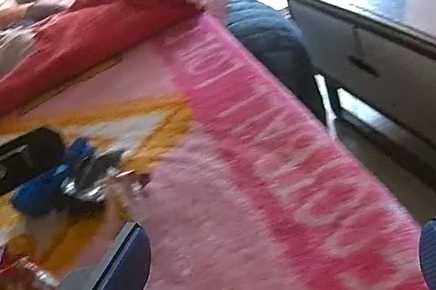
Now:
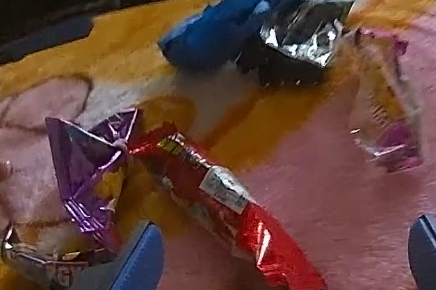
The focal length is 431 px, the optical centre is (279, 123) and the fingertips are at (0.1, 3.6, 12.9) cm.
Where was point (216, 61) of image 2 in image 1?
[44, 209]
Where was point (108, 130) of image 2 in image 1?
out of view
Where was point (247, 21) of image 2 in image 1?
[52, 180]
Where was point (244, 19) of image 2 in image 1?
[51, 179]
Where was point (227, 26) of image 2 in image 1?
[41, 185]
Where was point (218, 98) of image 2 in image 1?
[48, 232]
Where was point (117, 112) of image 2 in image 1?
out of view
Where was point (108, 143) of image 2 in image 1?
out of view
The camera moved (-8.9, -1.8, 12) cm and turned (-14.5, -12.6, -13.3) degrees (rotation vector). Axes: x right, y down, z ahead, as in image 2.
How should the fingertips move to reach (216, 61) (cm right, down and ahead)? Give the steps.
In image 1: (44, 209)
Lens distortion: too large to triangulate
Depth ≈ 23.4 cm
Right of the camera ≈ -3.5 cm
Down from the camera ≈ -3.5 cm
From the fingertips = (right, down, depth) - fingertips = (-3.5, -3.5, 23.4) - (0.1, 3.6, 12.9) = (-3.6, -7.1, 10.5) cm
Between the fingers? no
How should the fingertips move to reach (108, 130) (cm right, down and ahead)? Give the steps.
In image 1: out of view, so can't triangulate
Depth ≈ 21.0 cm
Right of the camera ≈ -8.9 cm
Down from the camera ≈ 0.4 cm
From the fingertips = (right, down, depth) - fingertips = (-8.9, 0.4, 21.0) - (0.1, 3.6, 12.9) = (-9.0, -3.2, 8.1) cm
Between the fingers? no
